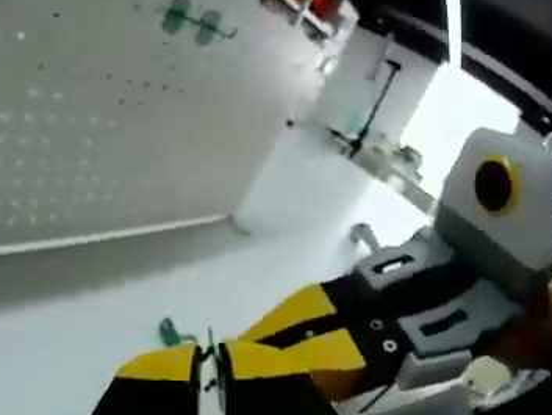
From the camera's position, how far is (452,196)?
0.513ft

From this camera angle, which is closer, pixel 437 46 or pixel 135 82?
pixel 135 82

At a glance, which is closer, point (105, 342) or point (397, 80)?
point (105, 342)

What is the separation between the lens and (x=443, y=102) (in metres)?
4.75

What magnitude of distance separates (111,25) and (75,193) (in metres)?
0.20

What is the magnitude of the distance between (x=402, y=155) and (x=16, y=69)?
412.9 cm

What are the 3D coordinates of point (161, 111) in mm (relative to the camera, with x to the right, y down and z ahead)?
(-134, -115, 370)

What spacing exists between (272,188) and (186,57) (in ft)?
2.00

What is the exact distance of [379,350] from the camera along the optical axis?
0.380 feet

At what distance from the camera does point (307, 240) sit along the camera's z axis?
76.9cm

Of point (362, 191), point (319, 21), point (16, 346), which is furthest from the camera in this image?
point (319, 21)

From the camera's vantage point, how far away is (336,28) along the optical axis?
435.4cm

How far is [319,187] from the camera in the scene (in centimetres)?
119.3

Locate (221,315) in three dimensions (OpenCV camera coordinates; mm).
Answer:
(-69, 146, 429)

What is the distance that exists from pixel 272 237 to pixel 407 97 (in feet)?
16.88

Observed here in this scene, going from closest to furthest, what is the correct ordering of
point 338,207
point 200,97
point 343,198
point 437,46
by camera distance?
point 200,97, point 338,207, point 343,198, point 437,46

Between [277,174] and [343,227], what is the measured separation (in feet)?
0.90

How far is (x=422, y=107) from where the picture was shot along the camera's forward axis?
488.8 centimetres

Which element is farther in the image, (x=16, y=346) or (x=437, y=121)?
(x=437, y=121)

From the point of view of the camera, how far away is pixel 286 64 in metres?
0.50

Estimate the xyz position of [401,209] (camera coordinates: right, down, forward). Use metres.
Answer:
(0.642, 0.015, 1.615)

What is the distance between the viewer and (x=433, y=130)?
190.48 inches

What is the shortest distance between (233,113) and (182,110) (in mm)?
102
